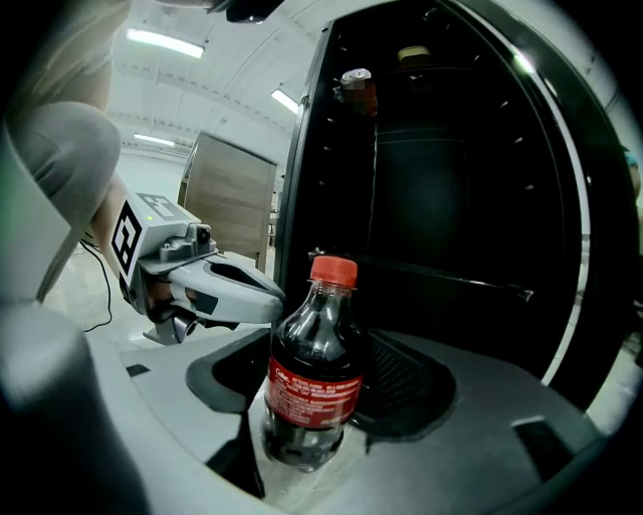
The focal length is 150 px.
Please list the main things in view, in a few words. Bottle, gripper, dark open cabinet, person, ceiling lights
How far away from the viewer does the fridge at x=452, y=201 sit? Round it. 13 inches
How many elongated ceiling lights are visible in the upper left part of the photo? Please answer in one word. Three
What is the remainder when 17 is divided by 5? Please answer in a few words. The remainder is 2
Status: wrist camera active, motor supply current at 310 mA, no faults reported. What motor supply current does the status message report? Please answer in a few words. 310 mA
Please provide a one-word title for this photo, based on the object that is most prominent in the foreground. Bottle
